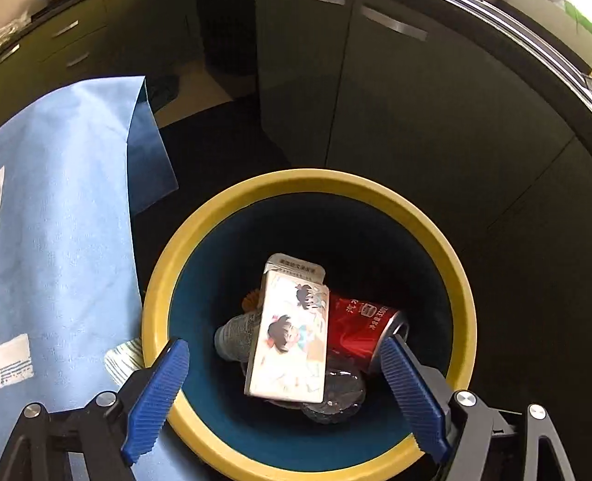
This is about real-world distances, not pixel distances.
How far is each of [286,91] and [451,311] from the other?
73.3cm

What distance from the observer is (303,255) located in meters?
0.261

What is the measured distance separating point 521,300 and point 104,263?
51.2 centimetres

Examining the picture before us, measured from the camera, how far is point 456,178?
0.375 meters

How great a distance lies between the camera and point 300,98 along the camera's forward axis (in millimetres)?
677

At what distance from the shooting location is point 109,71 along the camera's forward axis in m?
1.098

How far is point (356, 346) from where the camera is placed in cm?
20.5

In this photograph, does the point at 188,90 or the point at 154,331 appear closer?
the point at 154,331

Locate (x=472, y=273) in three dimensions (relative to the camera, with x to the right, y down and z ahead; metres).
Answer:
(0.303, 0.049, 0.420)

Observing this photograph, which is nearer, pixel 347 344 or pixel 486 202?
pixel 347 344

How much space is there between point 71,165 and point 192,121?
1.129m

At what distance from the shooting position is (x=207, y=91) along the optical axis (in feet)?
4.170

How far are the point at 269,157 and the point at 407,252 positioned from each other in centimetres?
88.6

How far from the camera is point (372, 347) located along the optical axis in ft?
0.653

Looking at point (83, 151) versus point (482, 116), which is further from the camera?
point (482, 116)

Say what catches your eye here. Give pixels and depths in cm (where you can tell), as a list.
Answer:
- cartoon-printed carton (288,337)
- clear bottle (235,332)
- cabinets (399,79): 37.5 cm
- red can (358,328): 21.2 cm
- yellow-rimmed bin (173,259): 17.8 cm

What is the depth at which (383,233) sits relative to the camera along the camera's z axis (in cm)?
21.4

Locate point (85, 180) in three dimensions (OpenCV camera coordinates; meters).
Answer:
(-0.164, -0.052, 0.178)
